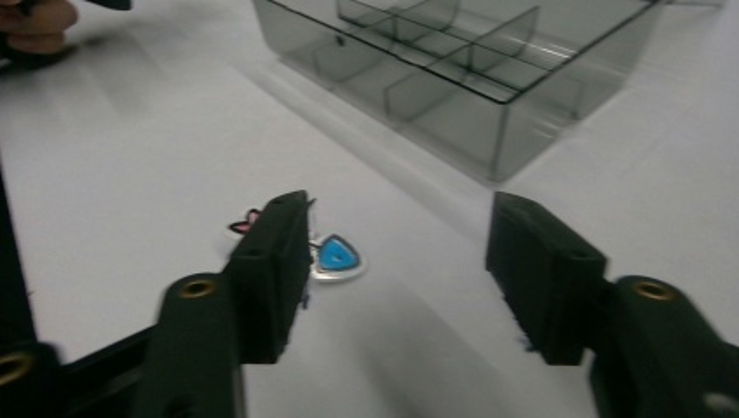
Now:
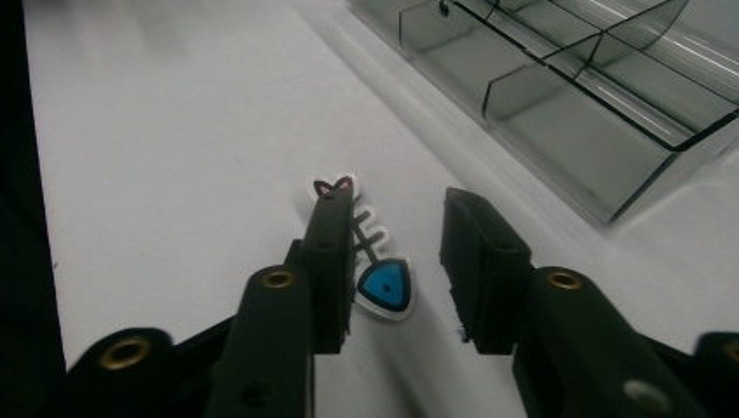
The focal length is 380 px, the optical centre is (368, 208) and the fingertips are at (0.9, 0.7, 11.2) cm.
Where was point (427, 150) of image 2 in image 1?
[349, 153]
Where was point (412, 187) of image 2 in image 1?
[339, 182]
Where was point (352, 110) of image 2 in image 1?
[285, 133]
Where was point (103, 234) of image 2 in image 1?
[74, 261]
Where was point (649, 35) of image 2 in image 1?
[515, 44]
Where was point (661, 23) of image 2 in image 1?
[521, 33]
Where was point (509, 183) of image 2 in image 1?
[418, 166]
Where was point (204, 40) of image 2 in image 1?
[160, 98]
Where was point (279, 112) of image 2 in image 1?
[225, 143]
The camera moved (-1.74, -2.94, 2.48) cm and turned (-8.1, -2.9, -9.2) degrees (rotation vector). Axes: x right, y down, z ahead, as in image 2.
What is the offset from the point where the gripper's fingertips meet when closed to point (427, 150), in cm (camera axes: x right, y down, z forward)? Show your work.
Same point in image 1: (349, 153)
Lens distortion: small
Without the rotation = (349, 153) rotated by (8.1, 2.9, 9.2) degrees = (382, 96)
Shift in y = 96 - 150 = -54 px
Pixels from centre = 96 - 208 = -112 px
Depth = (focal length * move down - pixels from centre * move ahead) / shift = (380 * (-2.94) - (-112) * 2.48) / (-54) = (-1117.2 - (-277.76)) / (-54) = -839.44 / (-54) = 15.5 cm
Right of the camera = (x - centre x) * depth / focal length = (427 - 368) * 15.5 / 380 = 2.4 cm
Down from the camera = (y - centre y) * depth / focal length = (150 - 208) * 15.5 / 380 = -2.4 cm
Offset = (right, down, depth) - fingertips = (2.4, -2.4, 15.5) - (0.9, 0.7, 11.2) = (1.5, -3.1, 4.3) cm
If I closed now, would that point be between the fingertips? no
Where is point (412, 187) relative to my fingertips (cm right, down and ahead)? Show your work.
Same point in image 1: (339, 182)
Lens distortion: small
Without the rotation = (339, 182) rotated by (8.1, 2.9, 9.2) degrees = (367, 125)
Shift in y = 125 - 187 = -62 px
Pixels from centre = 125 - 208 = -83 px
Depth = (focal length * move down - pixels from centre * move ahead) / shift = (380 * (-2.94) - (-83) * 2.48) / (-62) = (-1117.2 - (-205.84)) / (-62) = -911.36 / (-62) = 14.7 cm
Right of the camera = (x - centre x) * depth / focal length = (412 - 368) * 14.7 / 380 = 1.7 cm
Down from the camera = (y - centre y) * depth / focal length = (187 - 208) * 14.7 / 380 = -0.8 cm
Offset = (right, down, depth) - fingertips = (1.7, -0.8, 14.7) - (0.9, 0.7, 11.2) = (0.8, -1.5, 3.5) cm
If I closed now, would that point be between the fingertips? no
